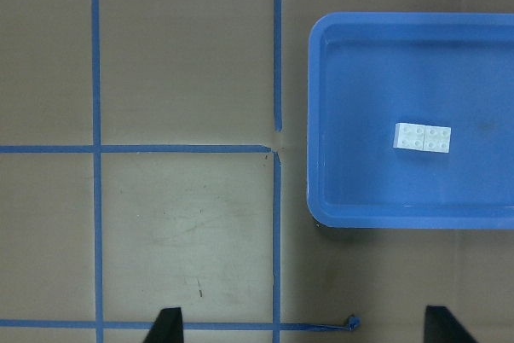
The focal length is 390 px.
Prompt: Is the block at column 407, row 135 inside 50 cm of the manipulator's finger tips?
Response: Yes.

